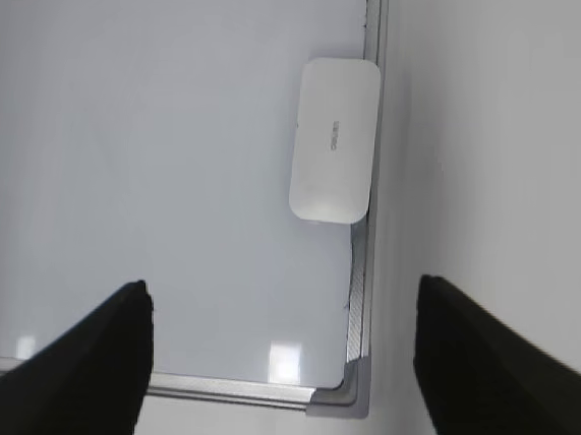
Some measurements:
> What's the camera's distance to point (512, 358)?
About 8.4 centimetres.
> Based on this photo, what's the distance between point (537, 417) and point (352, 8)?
About 41.1 centimetres.
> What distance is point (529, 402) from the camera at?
About 7.2 centimetres.
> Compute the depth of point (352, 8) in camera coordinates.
About 42.5 centimetres.
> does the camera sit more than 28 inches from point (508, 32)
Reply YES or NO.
NO.
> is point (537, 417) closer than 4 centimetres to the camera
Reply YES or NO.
NO.
